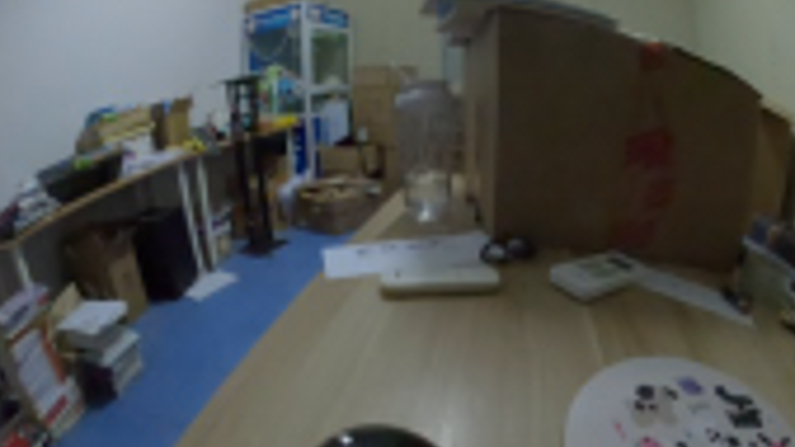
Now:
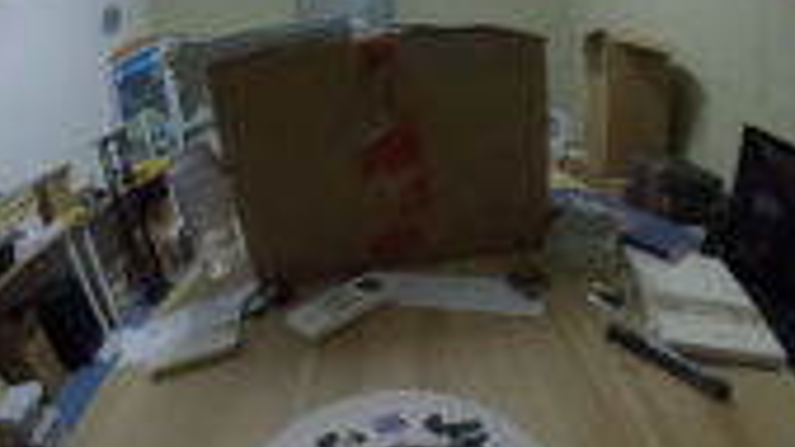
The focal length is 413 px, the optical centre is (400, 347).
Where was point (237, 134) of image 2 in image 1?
[515, 82]
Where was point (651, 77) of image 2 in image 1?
[776, 142]
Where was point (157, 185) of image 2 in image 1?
[279, 140]
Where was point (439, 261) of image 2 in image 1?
[659, 261]
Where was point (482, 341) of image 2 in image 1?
[724, 336]
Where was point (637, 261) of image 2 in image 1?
out of view
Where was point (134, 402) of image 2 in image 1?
[368, 316]
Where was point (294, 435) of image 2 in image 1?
[608, 380]
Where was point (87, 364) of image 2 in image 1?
[174, 299]
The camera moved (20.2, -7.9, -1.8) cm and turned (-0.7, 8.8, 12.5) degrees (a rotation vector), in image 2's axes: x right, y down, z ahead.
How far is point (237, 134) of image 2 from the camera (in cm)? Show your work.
In image 1: (515, 82)
Lens distortion: too large to triangulate
Estimated depth: about 42.0 cm
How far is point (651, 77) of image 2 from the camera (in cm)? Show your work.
In image 1: (776, 142)
Lens distortion: too large to triangulate
Estimated depth: about 145.8 cm
